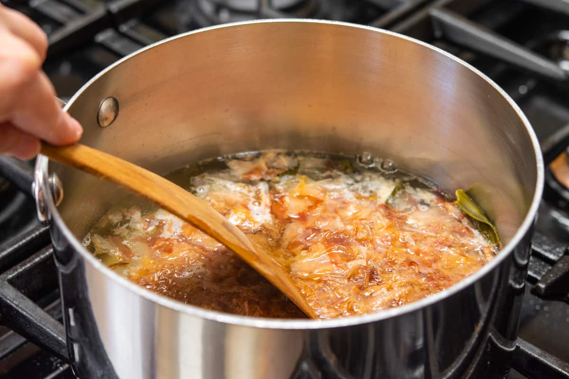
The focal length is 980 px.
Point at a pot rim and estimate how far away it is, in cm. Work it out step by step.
Pixel: (302, 321)
Edge pixels: (53, 222), (541, 195)
Apparent size = sqrt((541 - 53)^2 + (222 - 195)^2) = 489 px
True size ≈ 18.7 cm
Depth = focal length * true size / apparent size = 980 * 18.7 / 489 = 37.5 cm
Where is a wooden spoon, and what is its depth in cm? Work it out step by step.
Pixel: (179, 208)
Edge pixels: (43, 142), (316, 315)
Apparent size = sqrt((316 - 43)^2 + (315 - 142)^2) = 323 px
True size ≈ 14.7 cm
Depth = focal length * true size / apparent size = 980 * 14.7 / 323 = 44.6 cm
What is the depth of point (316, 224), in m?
0.546
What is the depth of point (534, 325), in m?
0.526
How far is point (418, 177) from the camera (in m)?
0.595
